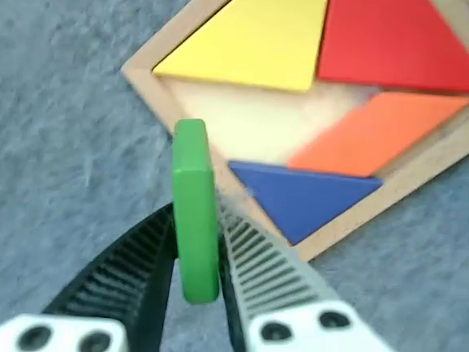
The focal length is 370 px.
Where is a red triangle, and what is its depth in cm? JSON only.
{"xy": [386, 37], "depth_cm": 14.2}
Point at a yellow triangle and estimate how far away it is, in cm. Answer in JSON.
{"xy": [260, 41], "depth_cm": 14.9}
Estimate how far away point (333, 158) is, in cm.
15.4
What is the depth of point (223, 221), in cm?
11.9
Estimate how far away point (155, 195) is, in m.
0.179
